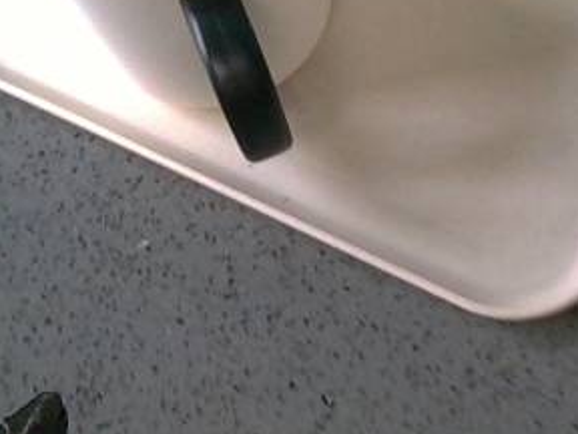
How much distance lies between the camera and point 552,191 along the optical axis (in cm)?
23.9

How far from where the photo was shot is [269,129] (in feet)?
0.66

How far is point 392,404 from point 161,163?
10.6cm

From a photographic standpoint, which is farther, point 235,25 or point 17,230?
point 17,230

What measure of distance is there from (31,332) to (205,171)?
0.08 m

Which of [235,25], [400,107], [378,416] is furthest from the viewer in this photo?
[400,107]

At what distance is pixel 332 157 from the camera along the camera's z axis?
254 mm

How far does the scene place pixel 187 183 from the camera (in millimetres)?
262

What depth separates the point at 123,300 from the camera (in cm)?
25.5

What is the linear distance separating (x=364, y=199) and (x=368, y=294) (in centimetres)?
3.0

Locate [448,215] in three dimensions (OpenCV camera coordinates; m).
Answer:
(0.049, 0.000, 0.243)

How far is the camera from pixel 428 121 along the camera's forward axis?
25.3 cm

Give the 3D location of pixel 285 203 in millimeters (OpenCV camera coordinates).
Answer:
(-1, -4, 253)

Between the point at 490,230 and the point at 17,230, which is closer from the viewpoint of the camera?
the point at 490,230

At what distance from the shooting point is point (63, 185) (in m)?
0.27

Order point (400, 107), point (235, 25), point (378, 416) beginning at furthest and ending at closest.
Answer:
point (400, 107), point (378, 416), point (235, 25)

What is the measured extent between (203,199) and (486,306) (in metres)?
0.10

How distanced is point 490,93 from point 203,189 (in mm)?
97

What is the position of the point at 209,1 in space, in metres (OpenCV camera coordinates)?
(-0.019, -0.052, 0.194)

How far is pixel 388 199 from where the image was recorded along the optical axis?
247 millimetres

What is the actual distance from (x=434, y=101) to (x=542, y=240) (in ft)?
0.18

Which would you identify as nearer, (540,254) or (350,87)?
(540,254)

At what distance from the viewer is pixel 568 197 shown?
9.35 inches
